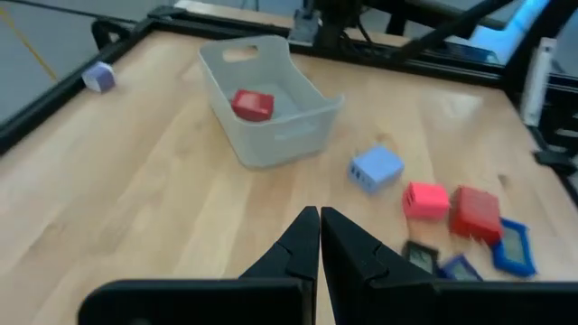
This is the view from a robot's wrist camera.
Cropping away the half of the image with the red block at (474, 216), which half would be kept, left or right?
left

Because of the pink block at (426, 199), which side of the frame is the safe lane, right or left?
left

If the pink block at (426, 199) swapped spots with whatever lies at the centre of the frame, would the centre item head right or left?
right

